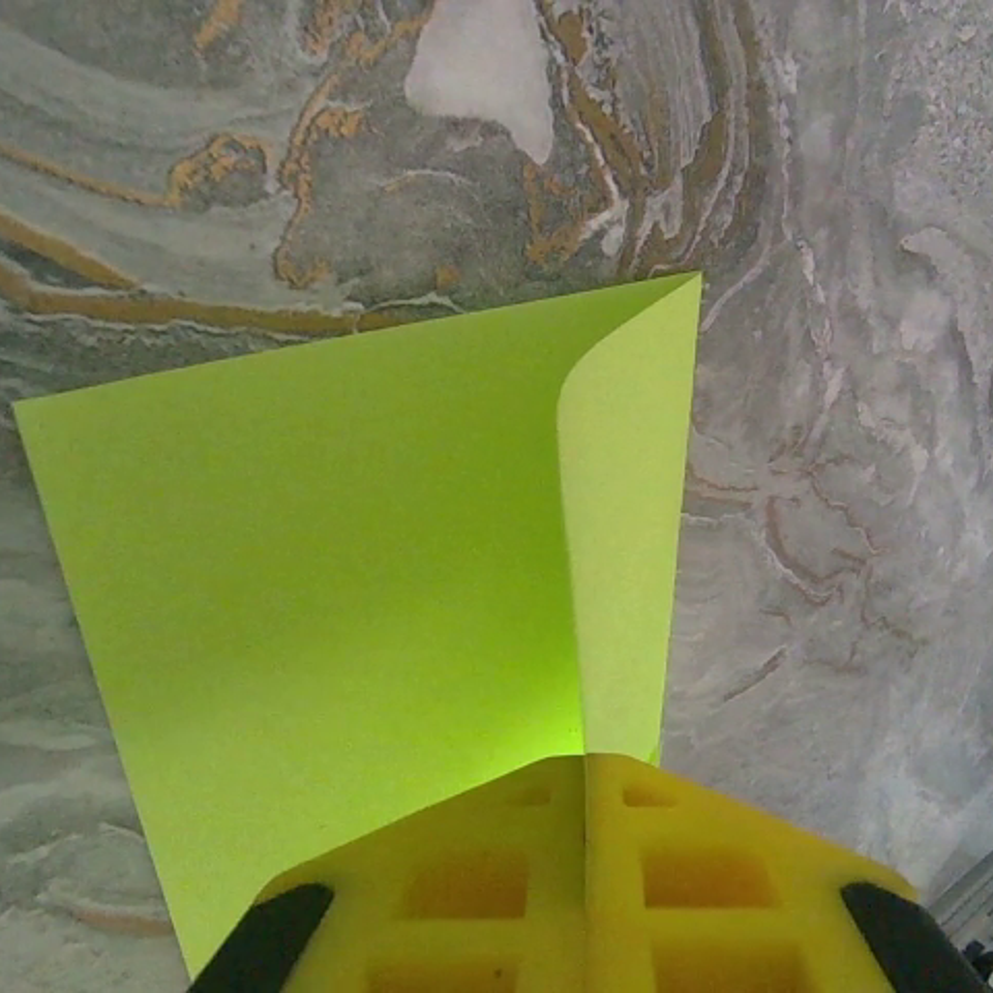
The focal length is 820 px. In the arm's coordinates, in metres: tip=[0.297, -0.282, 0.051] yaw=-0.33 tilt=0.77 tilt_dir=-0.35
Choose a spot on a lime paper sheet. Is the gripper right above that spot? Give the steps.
Lime paper sheet: at (369, 563)
Where the gripper would land: (422, 673)
Gap right in the image ≈ -0.006 m
Gap up in the image ≈ 0.020 m
Image right, in the arm's axes = (cos(yaw), sin(yaw)) = (cos(-0.33), sin(-0.33)) = (0.946, -0.324)
Image up, in the arm's axes = (-sin(yaw), cos(yaw)) = (0.324, 0.946)
Move = gap right × image right + gap up × image up = -0.006 × (0.946, -0.324) + 0.020 × (0.324, 0.946) = (0.001, 0.021) m
Goal = tip + move = (0.297, -0.282) + (0.001, 0.021) = (0.298, -0.261) m
Length of the move = √(0.001² + 0.021²) = 0.021 m
Lined up (within 0.02 m)? 0.021 ≥ 0.02, so no
